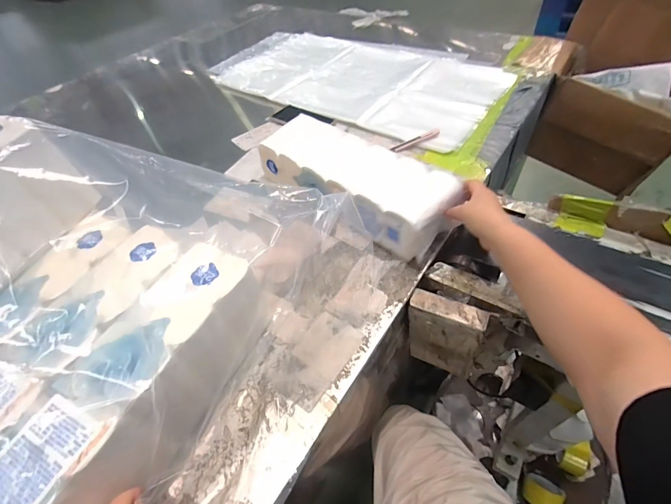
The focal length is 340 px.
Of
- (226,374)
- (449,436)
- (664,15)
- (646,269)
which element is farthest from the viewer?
(664,15)

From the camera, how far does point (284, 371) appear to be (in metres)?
0.464

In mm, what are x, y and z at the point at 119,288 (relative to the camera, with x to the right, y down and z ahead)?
(-262, 45, 416)

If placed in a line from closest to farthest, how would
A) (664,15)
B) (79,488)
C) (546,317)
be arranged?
(79,488), (546,317), (664,15)

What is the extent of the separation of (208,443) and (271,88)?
3.026 feet

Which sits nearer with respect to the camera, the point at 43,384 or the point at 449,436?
the point at 43,384

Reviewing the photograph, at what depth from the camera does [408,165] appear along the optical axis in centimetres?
59.1

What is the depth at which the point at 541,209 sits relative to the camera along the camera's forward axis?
1.998 ft

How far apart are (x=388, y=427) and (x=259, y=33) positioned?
1.514 metres

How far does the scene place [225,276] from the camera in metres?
0.414

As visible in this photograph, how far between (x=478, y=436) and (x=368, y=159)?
837 millimetres

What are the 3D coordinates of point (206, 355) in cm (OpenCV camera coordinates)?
(-15.5, 12.4, 41.2)

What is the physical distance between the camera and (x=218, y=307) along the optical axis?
391 millimetres

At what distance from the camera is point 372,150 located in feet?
2.050

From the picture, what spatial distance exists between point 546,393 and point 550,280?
0.302m

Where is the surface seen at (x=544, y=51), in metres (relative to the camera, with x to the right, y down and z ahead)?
(0.627, -0.602, 1.031)

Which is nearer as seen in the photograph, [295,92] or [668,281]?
[668,281]

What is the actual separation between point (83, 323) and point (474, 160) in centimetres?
72.3

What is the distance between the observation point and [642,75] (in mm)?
922

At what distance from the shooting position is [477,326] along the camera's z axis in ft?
1.595

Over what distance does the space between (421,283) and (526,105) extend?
2.038ft

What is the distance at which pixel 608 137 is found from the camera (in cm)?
99.6

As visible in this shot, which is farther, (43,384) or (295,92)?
(295,92)
